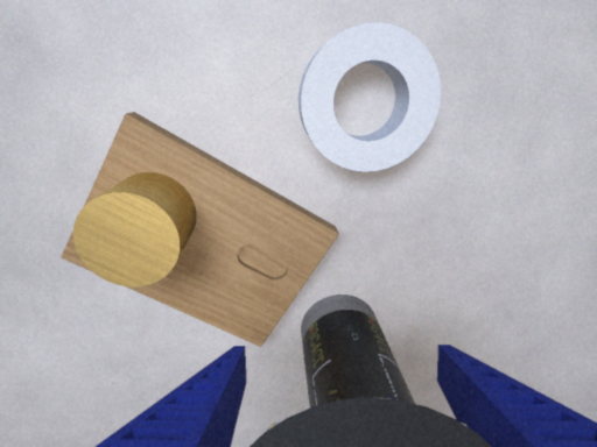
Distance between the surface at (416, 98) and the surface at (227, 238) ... 105 mm
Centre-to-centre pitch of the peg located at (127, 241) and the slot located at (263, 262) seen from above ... 56 mm
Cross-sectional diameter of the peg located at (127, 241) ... 39 mm
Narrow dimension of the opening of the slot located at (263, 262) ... 13 mm
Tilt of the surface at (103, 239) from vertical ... 90 degrees
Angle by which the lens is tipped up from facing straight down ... 21 degrees
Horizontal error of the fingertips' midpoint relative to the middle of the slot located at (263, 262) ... 33 mm
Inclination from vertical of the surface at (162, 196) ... 0 degrees
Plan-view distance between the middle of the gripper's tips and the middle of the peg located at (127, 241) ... 89 mm
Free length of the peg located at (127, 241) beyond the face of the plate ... 34 mm
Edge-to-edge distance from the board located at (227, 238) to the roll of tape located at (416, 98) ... 29 mm
